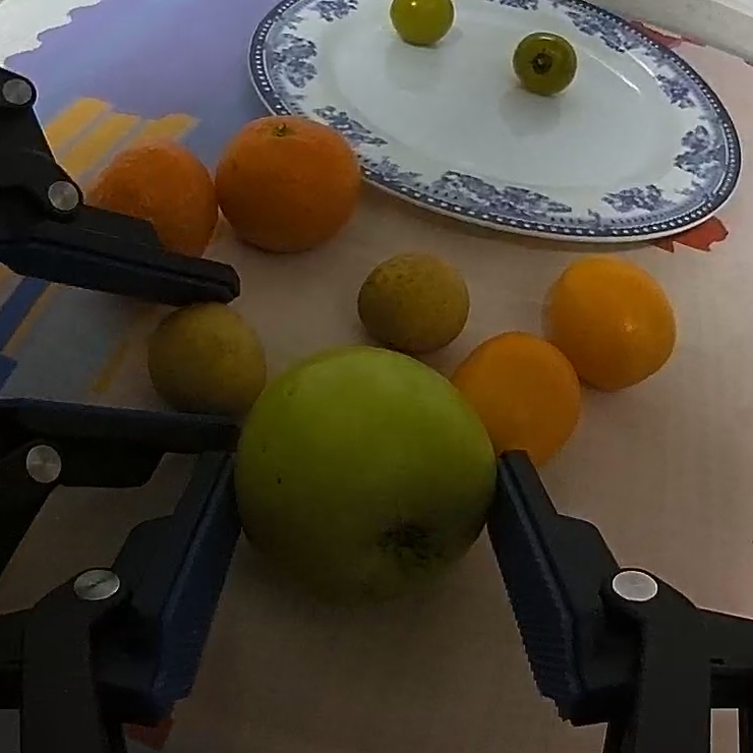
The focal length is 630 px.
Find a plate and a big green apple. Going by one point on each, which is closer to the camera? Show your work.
Plate: pixel (635, 154), depth ≈ 23.5 cm
Big green apple: pixel (363, 461), depth ≈ 9.6 cm
Compare the depths: 9.6 < 23.5
Answer: big green apple
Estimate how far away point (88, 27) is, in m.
0.28
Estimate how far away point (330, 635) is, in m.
0.12
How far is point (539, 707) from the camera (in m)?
0.11
